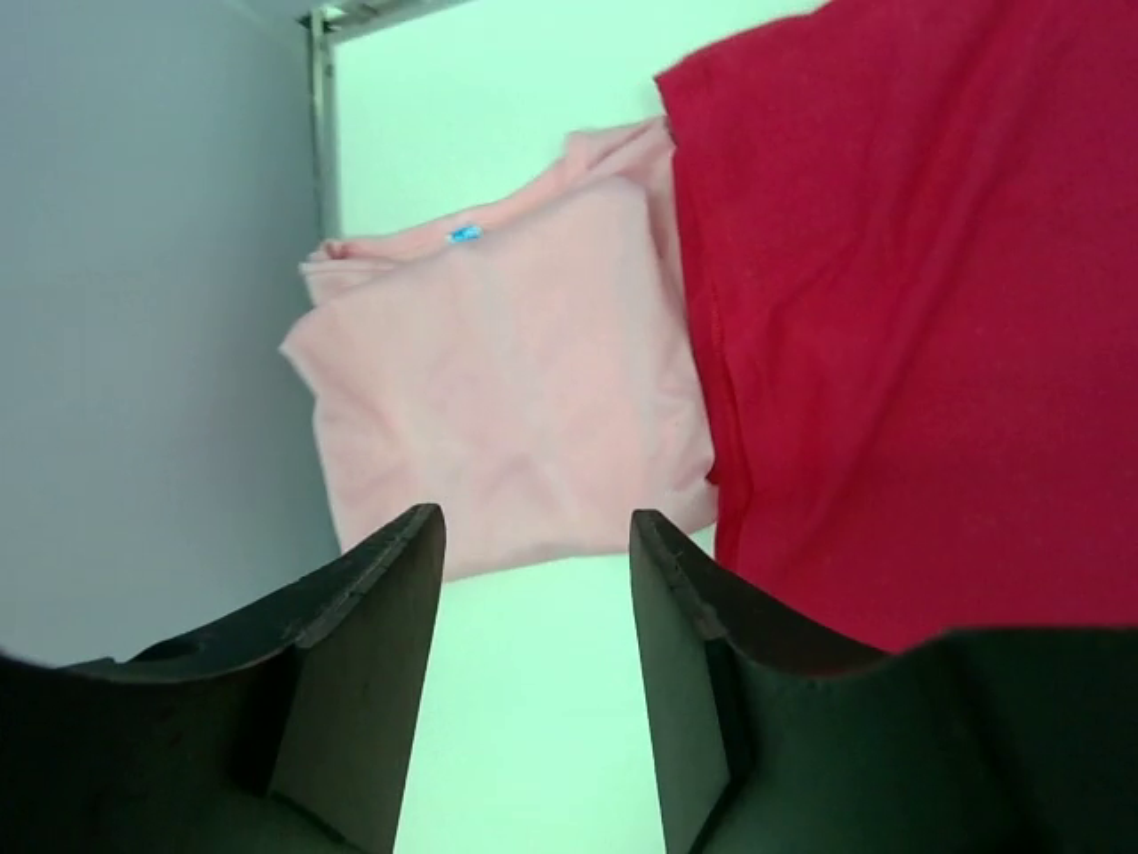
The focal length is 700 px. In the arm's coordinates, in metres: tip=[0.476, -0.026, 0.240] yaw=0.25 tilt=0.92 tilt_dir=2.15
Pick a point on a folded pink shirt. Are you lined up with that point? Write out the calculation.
Folded pink shirt: at (514, 372)
Spot straight below the gripper: (714, 463)
Gap right in the picture ≈ -0.109 m
Gap up in the picture ≈ 0.045 m
Picture right, in the arm's axes = (cos(yaw), sin(yaw)) = (cos(0.25), sin(0.25)) = (0.969, 0.247)
Picture up, in the arm's axes = (-sin(yaw), cos(yaw)) = (-0.247, 0.969)
Move = gap right × picture right + gap up × picture up = -0.109 × (0.969, 0.247) + 0.045 × (-0.247, 0.969) = (-0.117, 0.017) m
New position = tip + move = (0.476, -0.026) + (-0.117, 0.017) = (0.359, -0.009) m
Length of the move = √((-0.117)² + 0.017²) = 0.118 m
Lined up (within 0.02 m)? 0.118 ≥ 0.02, so no
